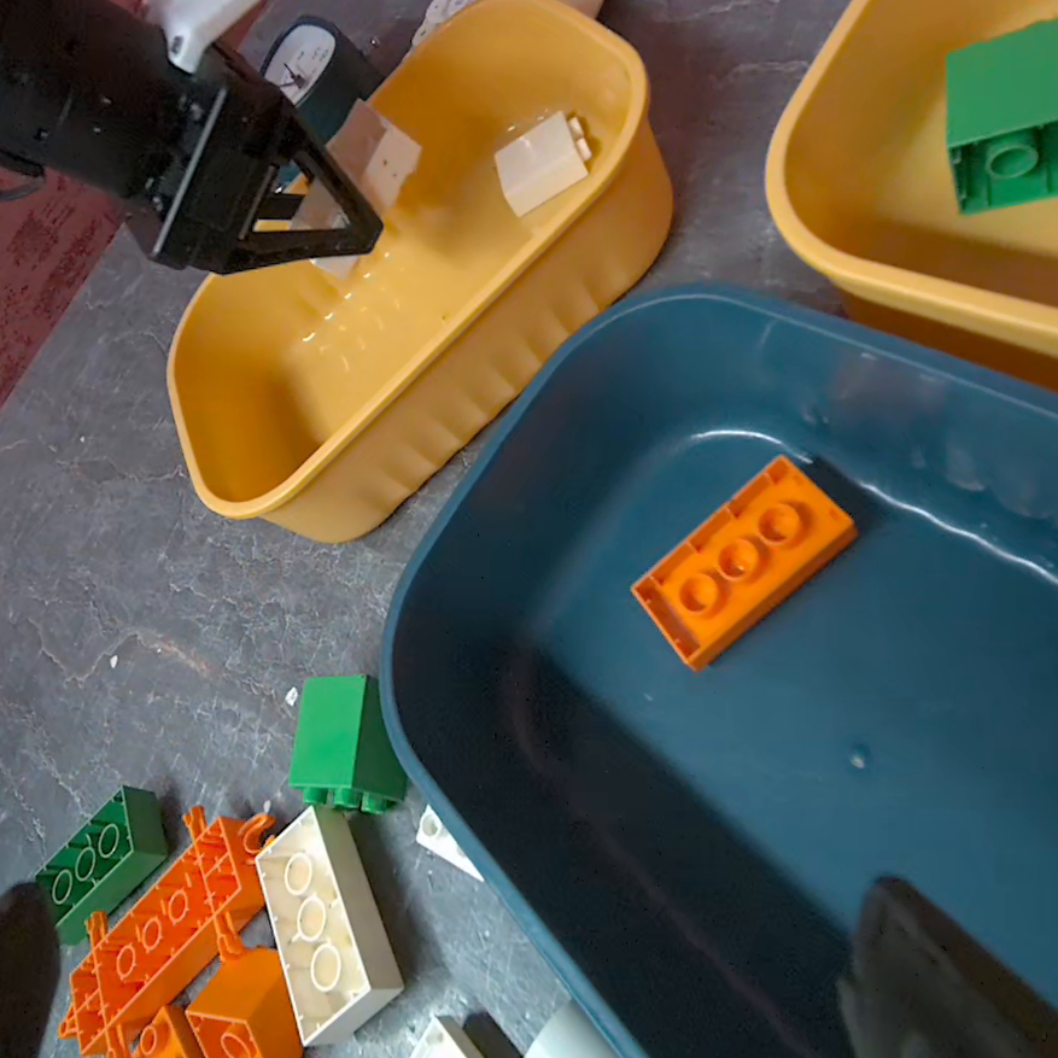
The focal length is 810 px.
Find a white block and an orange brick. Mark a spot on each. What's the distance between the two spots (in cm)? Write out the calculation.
White block: at (337, 957), depth ≈ 27.6 cm
Orange brick: at (763, 544), depth ≈ 25.7 cm
Offset across the image ≈ 19.1 cm
Depth offset = 27.6 - 25.7 = 1.9 cm
Total distance = √(offset across the image² + depth offset²) = √(19.1² + 1.9²) = 19.2 cm
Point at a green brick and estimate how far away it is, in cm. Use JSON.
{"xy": [345, 766], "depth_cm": 29.3}
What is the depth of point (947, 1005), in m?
0.078
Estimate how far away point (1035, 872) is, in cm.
19.7
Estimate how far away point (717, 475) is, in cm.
28.4
